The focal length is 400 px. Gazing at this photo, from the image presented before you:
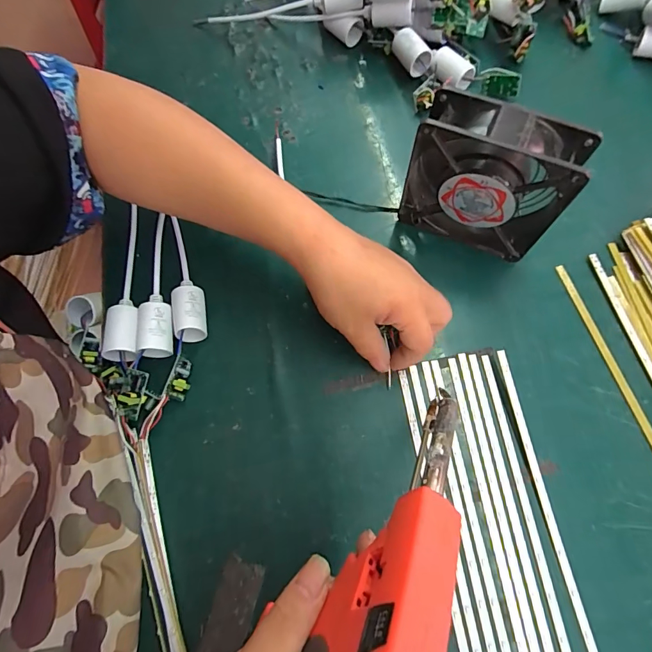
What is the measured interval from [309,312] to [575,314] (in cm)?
23.5

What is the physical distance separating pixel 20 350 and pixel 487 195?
33.9 centimetres

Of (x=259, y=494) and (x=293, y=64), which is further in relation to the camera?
(x=293, y=64)

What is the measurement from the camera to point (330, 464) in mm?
318

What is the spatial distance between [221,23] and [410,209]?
1.142ft

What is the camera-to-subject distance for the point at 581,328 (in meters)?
0.351

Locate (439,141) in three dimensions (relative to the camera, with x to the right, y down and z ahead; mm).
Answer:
(82, -134, 291)

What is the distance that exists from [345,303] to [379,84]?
325mm

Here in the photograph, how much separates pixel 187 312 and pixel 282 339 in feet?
0.272

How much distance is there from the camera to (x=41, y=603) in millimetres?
232

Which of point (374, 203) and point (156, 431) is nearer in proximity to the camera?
point (156, 431)

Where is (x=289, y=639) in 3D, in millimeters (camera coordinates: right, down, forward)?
(-17, 150, 190)

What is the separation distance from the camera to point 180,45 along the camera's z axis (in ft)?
1.637

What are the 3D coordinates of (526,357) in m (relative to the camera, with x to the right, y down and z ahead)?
(0.172, 0.027, 0.344)

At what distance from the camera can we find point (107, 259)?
17.84 inches

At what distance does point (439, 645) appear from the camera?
0.157 metres

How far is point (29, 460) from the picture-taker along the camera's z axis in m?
0.218

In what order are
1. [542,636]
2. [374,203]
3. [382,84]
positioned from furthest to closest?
[382,84]
[374,203]
[542,636]

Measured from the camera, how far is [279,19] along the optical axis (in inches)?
19.19

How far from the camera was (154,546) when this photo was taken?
0.295 metres

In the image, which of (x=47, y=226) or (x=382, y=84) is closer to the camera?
(x=47, y=226)

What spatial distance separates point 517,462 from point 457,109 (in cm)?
27.4

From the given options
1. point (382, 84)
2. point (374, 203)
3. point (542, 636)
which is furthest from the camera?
point (382, 84)
